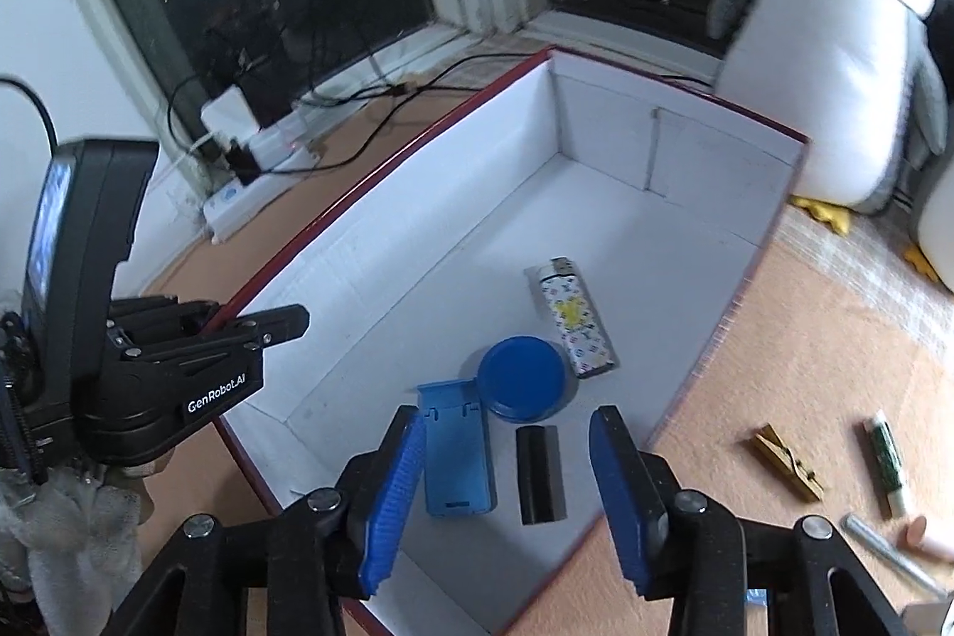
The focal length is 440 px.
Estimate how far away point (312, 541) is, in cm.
6.4
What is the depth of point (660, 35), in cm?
42.6
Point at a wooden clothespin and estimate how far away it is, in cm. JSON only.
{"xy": [787, 462], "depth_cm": 19.3}
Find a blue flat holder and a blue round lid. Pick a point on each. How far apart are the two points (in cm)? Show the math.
Blue flat holder: at (455, 464), depth ≈ 22.7 cm
Blue round lid: at (520, 379), depth ≈ 24.0 cm
Gap in the image plane ≈ 5.8 cm
Depth gap = 24.0 − 22.7 = 1.3 cm
Distance = √(gap in the image plane² + depth gap²) = √(5.8² + 1.3²) = 5.9 cm
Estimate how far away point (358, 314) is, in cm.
26.8
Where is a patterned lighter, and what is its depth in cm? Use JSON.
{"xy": [574, 319], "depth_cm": 25.9}
